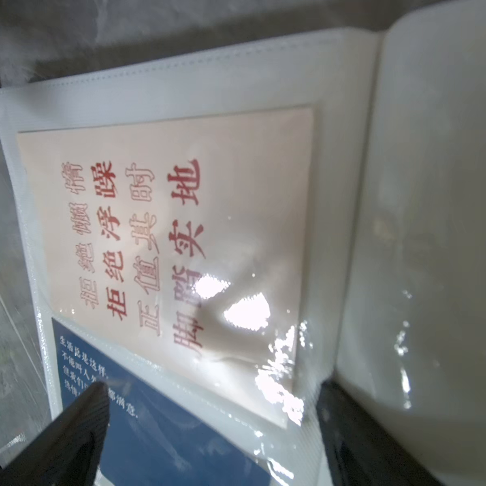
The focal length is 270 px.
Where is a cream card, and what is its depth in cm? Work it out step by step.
Location: (171, 206)
Opposite edges: (164, 121), (187, 377)
Apparent size = √((187 - 164)² + (377 - 121)²) = 257 px
Actual size ≈ 8.8 cm
Distance = focal length · actual size / apparent size = 270 · 8.8 / 257 = 9.2 cm
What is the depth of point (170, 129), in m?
0.082
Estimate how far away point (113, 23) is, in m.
0.089
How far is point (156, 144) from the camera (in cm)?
8.6
